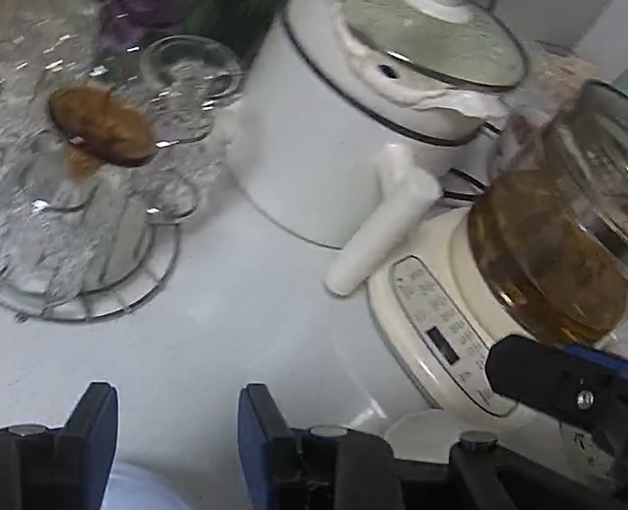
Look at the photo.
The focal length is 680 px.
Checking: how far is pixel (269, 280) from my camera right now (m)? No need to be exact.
0.49
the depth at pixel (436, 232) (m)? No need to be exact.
0.56
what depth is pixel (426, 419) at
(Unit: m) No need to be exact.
0.42
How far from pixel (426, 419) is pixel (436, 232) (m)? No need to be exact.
0.18
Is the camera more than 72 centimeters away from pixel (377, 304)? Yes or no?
No.
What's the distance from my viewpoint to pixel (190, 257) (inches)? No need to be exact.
18
